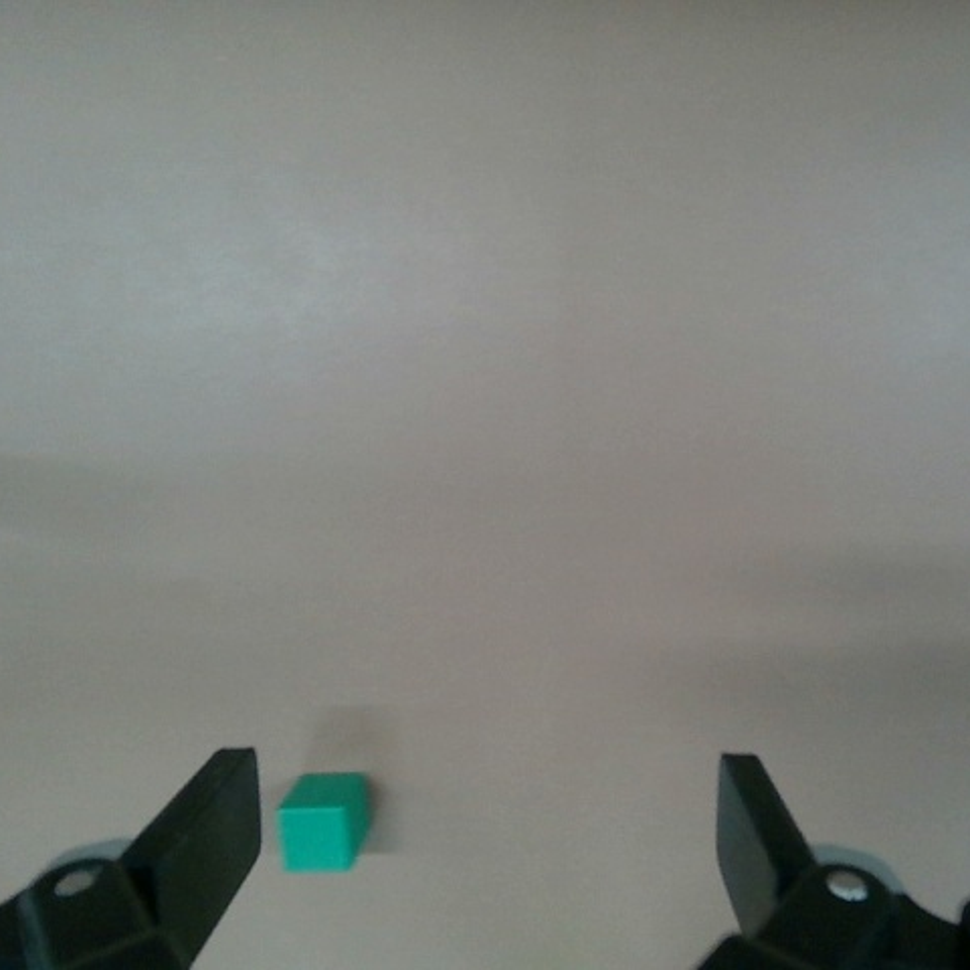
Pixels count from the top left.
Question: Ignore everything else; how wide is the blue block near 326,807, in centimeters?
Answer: Best guess: 6.5 centimeters.

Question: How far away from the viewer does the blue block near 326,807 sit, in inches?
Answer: The camera is 20.8 inches from the blue block near 326,807.

